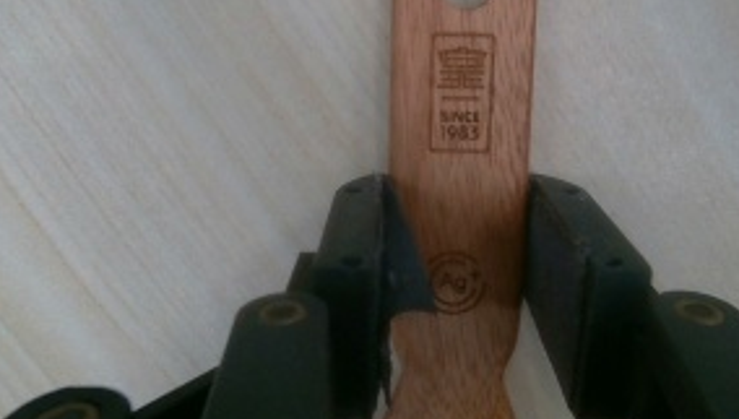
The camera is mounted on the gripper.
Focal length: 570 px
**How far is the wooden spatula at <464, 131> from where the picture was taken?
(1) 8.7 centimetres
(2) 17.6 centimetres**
(1) 8.7 centimetres

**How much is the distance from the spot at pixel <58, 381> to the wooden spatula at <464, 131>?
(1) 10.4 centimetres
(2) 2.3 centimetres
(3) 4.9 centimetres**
(1) 10.4 centimetres

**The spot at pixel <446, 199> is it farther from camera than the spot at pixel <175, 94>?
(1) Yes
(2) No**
(2) No

